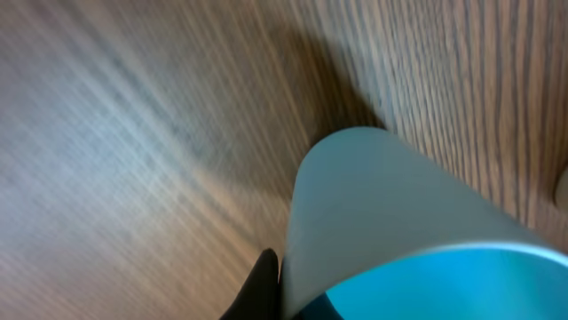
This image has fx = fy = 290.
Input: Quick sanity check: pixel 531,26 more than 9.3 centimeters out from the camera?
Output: yes
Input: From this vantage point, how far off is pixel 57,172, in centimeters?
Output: Close to 13.3 centimeters.
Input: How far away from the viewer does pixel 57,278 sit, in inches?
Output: I'd estimate 6.5 inches.
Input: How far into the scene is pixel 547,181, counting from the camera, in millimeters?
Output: Somewhere near 165 millimeters.
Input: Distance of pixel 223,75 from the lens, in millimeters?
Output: Its depth is about 119 millimeters.
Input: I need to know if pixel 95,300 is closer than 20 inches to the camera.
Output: yes
